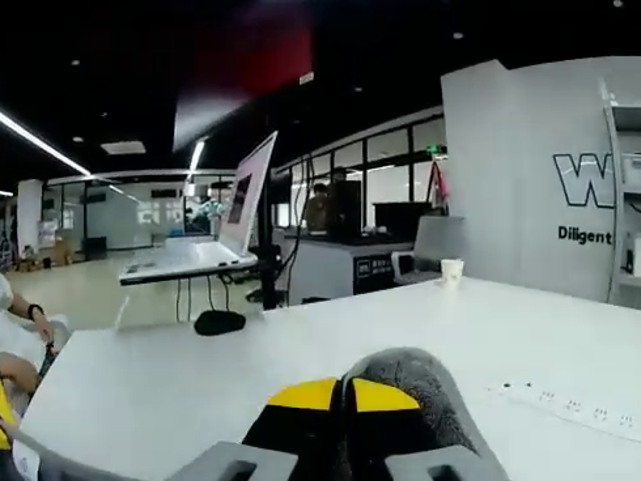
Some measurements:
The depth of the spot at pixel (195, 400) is 26 cm.
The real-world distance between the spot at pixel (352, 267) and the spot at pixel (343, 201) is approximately 85 cm.
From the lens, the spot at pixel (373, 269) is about 231 cm away.
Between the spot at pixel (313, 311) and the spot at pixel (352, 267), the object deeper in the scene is the spot at pixel (352, 267).
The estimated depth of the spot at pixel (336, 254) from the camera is 242 cm.
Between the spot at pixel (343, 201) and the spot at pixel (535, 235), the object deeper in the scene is the spot at pixel (343, 201).
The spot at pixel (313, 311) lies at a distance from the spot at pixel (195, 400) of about 37 cm.
